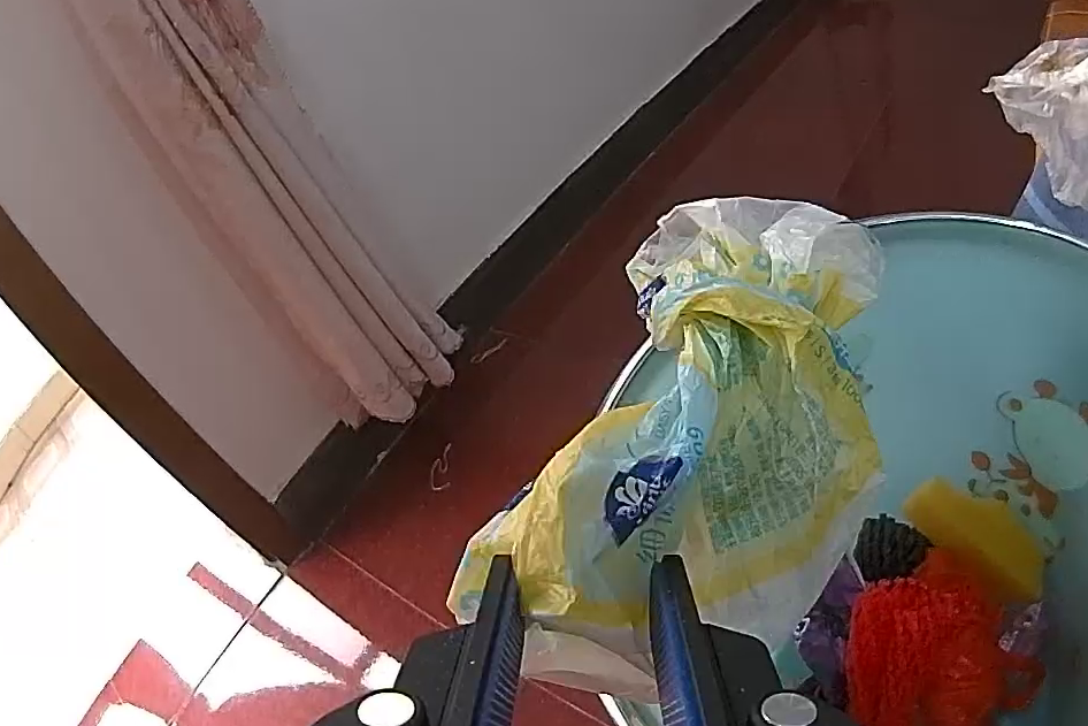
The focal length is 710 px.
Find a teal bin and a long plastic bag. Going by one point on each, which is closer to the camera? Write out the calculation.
Teal bin: pixel (1027, 366), depth: about 25.5 cm
Long plastic bag: pixel (752, 470), depth: about 12.8 cm
Compare the depths: 12.8 < 25.5
Closer: long plastic bag
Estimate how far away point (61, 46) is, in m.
0.61
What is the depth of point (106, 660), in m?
1.16
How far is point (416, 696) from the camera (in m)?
0.08
